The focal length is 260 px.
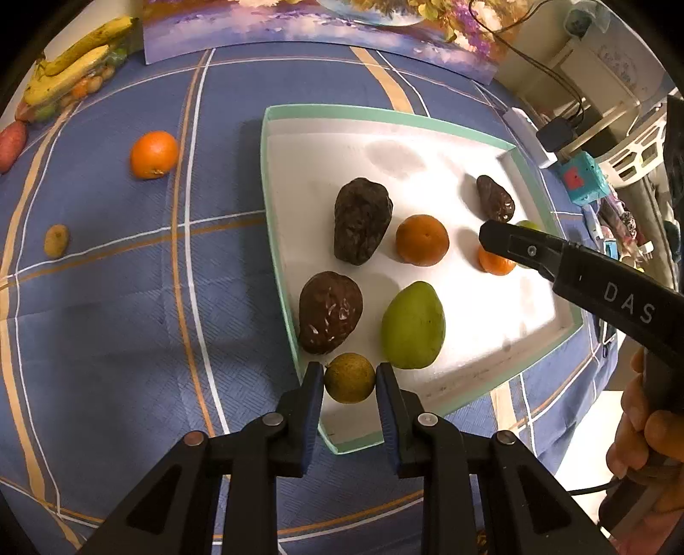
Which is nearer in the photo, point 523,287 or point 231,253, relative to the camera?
point 231,253

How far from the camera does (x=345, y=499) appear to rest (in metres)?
0.13

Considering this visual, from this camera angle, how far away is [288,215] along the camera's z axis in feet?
0.54

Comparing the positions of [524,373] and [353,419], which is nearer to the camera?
[353,419]

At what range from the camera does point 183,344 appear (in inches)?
5.21

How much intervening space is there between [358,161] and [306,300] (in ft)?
0.42

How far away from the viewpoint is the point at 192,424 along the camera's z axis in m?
0.12

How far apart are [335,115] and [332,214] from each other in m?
0.09

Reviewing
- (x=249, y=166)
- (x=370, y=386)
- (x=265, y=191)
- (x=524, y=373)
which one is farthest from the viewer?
(x=524, y=373)

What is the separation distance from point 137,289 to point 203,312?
5.1 centimetres

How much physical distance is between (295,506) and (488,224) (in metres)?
0.20

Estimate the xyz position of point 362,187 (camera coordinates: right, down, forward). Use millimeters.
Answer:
(10, -69, 149)

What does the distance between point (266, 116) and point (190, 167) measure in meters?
0.07

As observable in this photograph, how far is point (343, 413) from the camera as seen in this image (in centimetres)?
14.8

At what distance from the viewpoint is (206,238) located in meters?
0.15

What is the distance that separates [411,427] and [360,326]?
0.300 ft

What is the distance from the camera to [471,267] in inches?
7.81

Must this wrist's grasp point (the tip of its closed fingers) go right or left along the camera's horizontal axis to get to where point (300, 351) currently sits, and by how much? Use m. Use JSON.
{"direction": "left", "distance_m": 0.026}

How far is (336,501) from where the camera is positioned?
13.2 cm

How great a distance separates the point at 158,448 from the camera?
0.11 m

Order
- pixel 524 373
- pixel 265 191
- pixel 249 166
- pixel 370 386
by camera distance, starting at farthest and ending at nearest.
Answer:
1. pixel 524 373
2. pixel 249 166
3. pixel 265 191
4. pixel 370 386

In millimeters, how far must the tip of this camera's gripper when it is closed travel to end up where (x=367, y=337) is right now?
36

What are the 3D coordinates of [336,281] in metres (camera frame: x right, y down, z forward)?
(-0.005, -0.010, 0.137)

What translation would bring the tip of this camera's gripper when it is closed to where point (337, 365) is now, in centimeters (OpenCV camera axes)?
(-0.3, -0.6, -1.5)

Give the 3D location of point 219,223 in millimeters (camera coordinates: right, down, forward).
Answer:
(-83, -50, 153)

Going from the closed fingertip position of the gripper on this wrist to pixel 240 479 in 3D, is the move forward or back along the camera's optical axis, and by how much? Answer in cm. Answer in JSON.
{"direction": "back", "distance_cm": 8.1}

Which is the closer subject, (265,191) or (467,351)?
(265,191)
